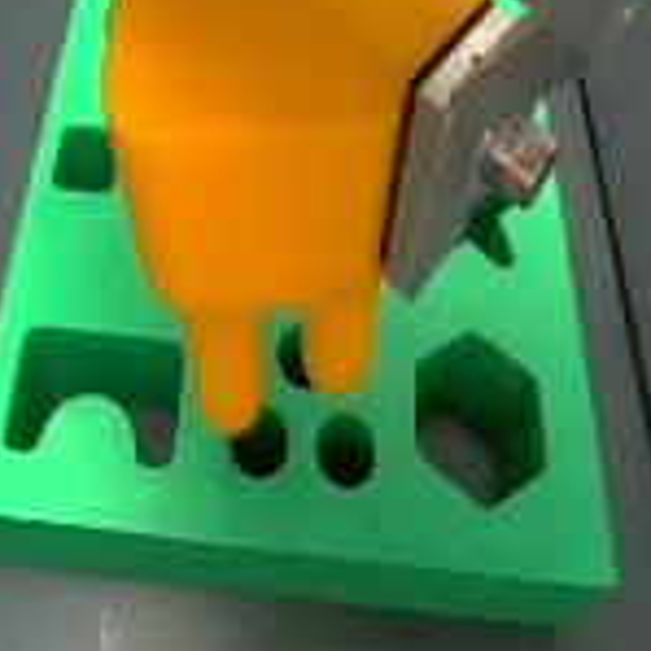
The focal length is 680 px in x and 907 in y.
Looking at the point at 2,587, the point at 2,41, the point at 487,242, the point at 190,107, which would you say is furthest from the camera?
the point at 2,41

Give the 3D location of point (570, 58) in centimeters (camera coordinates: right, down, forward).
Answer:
(3.7, -3.1, 10.5)

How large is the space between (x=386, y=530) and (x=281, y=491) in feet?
0.123

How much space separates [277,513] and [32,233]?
0.131 meters

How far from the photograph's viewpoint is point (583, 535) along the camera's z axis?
25.1cm

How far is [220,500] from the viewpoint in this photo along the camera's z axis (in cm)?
23.9

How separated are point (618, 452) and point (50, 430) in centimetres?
24.3

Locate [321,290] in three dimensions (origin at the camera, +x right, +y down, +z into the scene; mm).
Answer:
(-1, -6, 149)

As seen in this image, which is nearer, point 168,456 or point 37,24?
point 168,456

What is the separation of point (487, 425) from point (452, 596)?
6.8 centimetres

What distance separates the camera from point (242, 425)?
0.199 meters

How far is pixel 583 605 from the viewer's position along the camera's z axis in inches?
10.30

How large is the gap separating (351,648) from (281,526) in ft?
0.202

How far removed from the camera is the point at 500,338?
10.89 inches

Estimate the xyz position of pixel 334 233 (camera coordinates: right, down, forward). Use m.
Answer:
(0.002, -0.014, 0.135)

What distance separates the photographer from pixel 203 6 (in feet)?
0.403

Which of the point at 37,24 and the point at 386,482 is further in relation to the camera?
the point at 37,24

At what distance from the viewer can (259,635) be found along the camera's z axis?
27.2cm

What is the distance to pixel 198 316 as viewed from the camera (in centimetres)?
16.1

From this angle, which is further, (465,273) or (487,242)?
(487,242)

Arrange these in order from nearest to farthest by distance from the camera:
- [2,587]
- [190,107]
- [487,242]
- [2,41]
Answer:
[190,107] → [2,587] → [487,242] → [2,41]

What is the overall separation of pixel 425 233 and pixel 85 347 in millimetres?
176

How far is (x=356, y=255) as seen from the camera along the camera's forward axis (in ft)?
0.461
